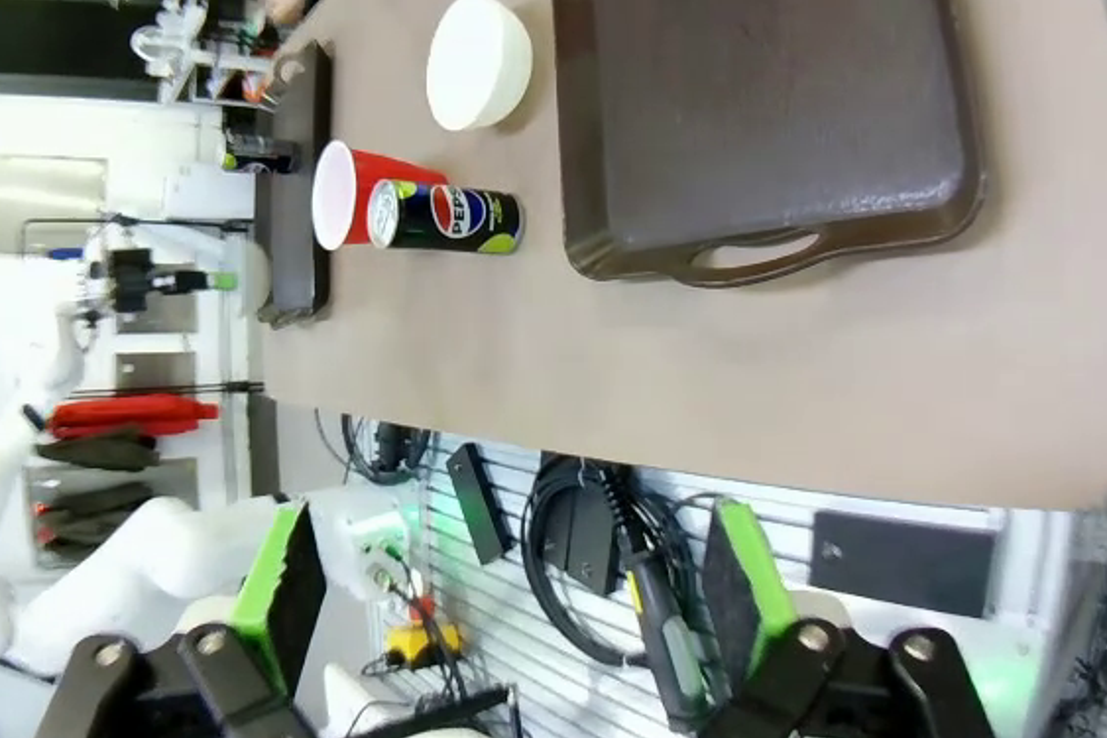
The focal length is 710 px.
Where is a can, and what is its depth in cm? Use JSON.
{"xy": [407, 213], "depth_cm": 50.7}
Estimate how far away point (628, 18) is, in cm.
45.8
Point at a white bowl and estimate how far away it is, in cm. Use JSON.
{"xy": [482, 50], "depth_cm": 53.0}
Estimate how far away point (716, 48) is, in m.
0.398
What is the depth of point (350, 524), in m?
0.990
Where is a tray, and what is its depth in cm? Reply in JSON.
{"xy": [761, 79], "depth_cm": 37.5}
